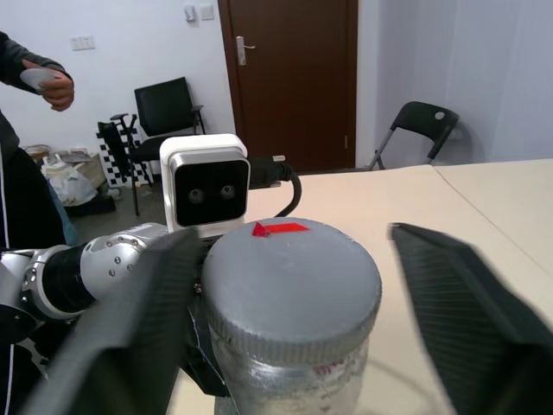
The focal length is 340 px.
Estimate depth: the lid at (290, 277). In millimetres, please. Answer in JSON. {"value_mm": 84}
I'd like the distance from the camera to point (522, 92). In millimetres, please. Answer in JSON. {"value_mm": 966}
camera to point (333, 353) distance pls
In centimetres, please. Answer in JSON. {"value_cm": 7.3}
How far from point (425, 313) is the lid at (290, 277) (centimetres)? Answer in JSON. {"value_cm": 3.5}
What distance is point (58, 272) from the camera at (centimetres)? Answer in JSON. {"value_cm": 27.6}
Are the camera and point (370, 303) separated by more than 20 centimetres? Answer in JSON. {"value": false}
